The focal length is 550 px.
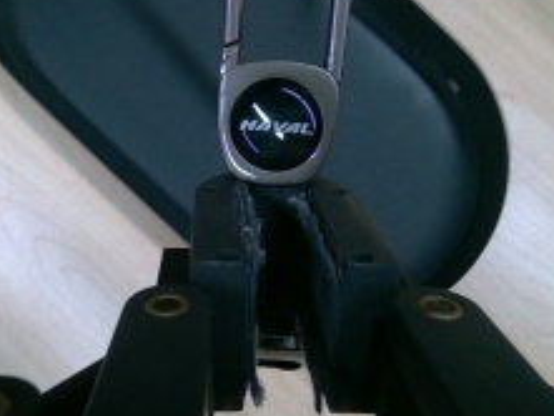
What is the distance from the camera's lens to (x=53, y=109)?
26.7 cm

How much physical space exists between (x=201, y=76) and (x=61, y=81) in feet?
0.240

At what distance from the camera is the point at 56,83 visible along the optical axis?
0.894 ft

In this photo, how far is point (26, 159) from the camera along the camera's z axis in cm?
27.1

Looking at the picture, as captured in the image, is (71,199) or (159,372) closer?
(159,372)

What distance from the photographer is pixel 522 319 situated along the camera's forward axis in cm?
28.8

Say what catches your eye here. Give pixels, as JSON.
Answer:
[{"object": "keychain clip", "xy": [284, 58]}]

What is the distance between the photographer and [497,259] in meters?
0.289

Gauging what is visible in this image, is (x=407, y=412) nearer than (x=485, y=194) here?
Yes

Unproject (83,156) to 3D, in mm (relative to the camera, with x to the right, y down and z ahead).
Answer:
(-100, -27, 274)

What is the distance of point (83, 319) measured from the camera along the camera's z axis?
0.885ft

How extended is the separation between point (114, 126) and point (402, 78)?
0.150 m

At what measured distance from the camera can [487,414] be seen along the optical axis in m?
0.056

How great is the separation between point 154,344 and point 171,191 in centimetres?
21.6

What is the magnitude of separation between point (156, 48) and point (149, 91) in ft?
0.074

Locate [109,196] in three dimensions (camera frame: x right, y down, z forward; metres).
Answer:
(-0.087, -0.006, 0.274)

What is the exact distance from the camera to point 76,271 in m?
0.271
